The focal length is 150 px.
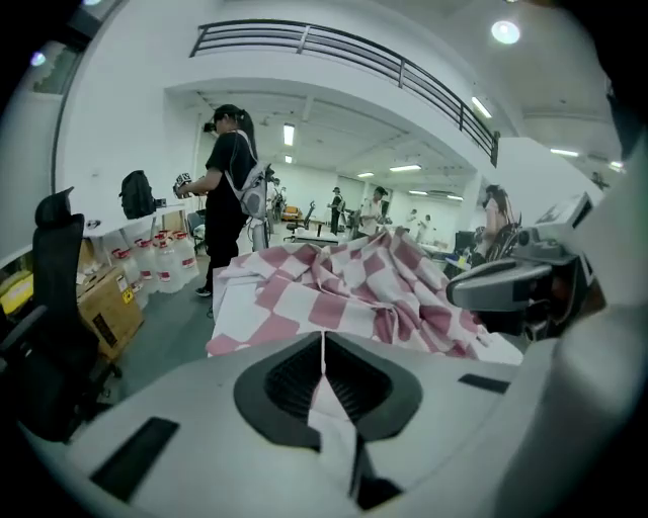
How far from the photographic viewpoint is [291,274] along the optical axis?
414 millimetres

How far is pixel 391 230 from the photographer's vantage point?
1.518 ft

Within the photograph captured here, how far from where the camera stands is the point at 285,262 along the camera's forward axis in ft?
1.443

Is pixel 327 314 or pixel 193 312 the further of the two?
pixel 193 312

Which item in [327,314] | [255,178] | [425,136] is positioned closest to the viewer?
[327,314]

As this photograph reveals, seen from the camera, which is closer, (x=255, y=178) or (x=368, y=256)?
(x=368, y=256)

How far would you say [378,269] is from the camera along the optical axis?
0.402m

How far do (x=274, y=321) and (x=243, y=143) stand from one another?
0.989 meters

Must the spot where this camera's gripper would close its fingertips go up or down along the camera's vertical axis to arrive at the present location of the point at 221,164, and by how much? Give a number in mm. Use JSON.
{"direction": "up", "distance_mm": 585}

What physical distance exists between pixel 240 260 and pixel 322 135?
4.090m

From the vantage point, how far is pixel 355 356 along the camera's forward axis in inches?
2.95

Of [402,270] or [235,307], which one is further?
[402,270]

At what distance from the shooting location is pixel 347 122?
7.793 ft

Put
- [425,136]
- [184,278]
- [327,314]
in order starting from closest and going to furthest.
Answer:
[327,314]
[184,278]
[425,136]

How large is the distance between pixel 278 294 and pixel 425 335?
352mm

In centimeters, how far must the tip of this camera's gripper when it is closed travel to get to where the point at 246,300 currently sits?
26.7

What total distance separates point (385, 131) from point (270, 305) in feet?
11.768

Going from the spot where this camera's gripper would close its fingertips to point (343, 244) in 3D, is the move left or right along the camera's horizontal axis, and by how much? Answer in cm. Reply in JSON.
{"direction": "right", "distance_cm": 6.2}

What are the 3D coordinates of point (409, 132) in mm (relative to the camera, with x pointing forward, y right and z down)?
(2137, 1611, -2369)

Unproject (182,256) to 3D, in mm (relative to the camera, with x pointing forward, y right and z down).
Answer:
(1276, -1484, -20)

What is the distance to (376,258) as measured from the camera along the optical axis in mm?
429

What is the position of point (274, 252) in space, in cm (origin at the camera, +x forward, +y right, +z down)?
(43.1, -14.1, -1.7)

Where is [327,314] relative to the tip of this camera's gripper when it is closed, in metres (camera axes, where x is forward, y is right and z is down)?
(0.203, 0.001, 0.066)

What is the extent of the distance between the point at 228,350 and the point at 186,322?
1.294 metres

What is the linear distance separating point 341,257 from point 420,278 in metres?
0.249

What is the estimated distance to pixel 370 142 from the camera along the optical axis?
3.064 m

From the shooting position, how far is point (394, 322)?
0.280 metres
